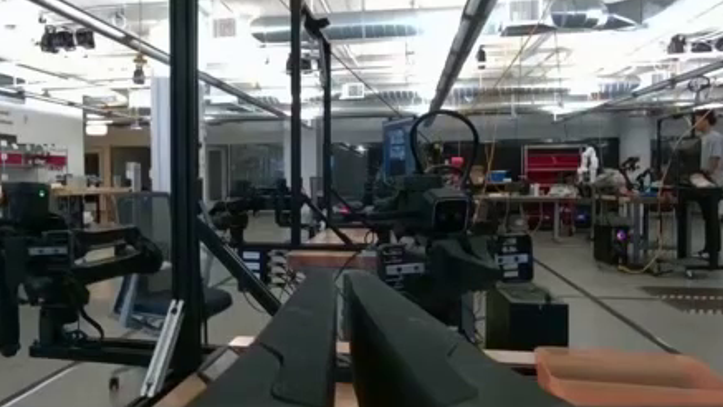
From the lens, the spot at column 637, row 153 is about 20.0 ft away.
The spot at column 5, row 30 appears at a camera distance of 16.0 ft.
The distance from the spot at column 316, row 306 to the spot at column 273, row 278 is 7.1 ft.
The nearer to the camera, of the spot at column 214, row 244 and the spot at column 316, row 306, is the spot at column 316, row 306.
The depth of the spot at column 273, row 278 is 7.2 ft.
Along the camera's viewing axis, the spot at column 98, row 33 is 16.6 ft out.
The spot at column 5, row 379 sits 9.1 ft from the camera.
